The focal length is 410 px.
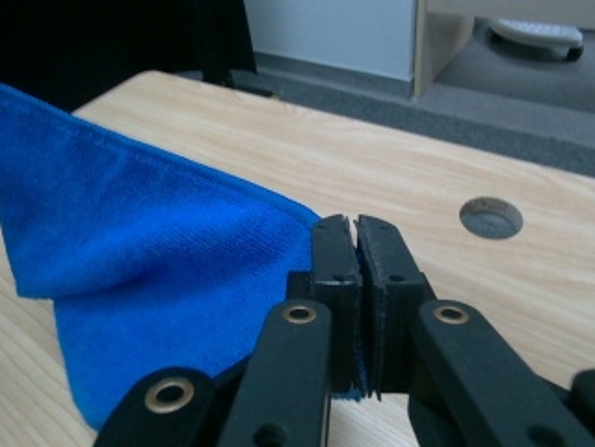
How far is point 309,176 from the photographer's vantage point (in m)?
0.403

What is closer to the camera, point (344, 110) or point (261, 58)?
point (344, 110)

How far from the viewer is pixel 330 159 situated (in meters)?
0.415

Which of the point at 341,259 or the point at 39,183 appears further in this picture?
the point at 39,183

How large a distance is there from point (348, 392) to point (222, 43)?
1680 mm

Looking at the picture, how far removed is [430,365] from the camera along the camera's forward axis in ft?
0.201

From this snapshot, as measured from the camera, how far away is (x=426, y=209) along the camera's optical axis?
1.139 feet

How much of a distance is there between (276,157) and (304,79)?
1472 mm

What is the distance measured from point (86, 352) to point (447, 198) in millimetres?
301

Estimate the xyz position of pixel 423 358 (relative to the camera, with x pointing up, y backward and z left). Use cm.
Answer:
(-2.2, -6.4, -2.0)

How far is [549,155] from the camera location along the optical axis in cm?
120.1

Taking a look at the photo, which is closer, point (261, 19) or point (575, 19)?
point (575, 19)

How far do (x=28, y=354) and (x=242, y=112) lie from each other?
1.098ft

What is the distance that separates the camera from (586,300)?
0.873 ft

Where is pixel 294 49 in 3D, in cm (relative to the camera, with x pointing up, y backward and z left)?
(76.3, -177.1, 1.1)

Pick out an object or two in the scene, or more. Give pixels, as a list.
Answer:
- blue cloth (145, 270)

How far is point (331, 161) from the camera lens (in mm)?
413

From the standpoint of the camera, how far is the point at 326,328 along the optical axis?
0.065 meters
